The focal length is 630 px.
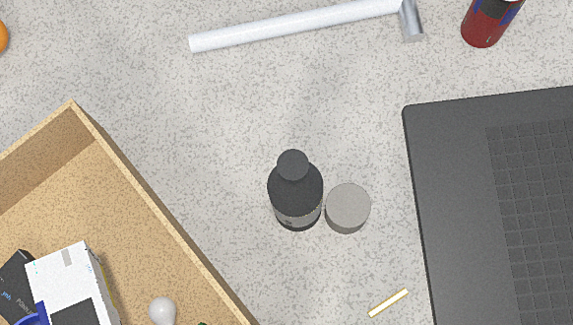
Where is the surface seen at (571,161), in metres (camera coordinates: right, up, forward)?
(0.347, 0.001, 0.795)

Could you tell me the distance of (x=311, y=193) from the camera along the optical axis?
64.5 cm

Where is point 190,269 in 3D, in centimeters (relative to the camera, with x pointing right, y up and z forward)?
(-12.1, -13.4, 78.8)

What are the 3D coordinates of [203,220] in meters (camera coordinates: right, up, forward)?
(-0.107, -0.074, 0.806)

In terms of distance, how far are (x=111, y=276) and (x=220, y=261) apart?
139 mm

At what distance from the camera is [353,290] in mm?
778

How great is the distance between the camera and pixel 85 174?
823 millimetres

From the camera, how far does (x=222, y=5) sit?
0.878 meters

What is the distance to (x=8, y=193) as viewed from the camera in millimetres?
781

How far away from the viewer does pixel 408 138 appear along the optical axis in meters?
0.810

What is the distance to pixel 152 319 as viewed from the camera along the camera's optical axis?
74.9 centimetres

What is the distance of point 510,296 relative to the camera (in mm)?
758

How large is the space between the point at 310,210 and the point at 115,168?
0.971 feet

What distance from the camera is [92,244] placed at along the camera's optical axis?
80.0cm
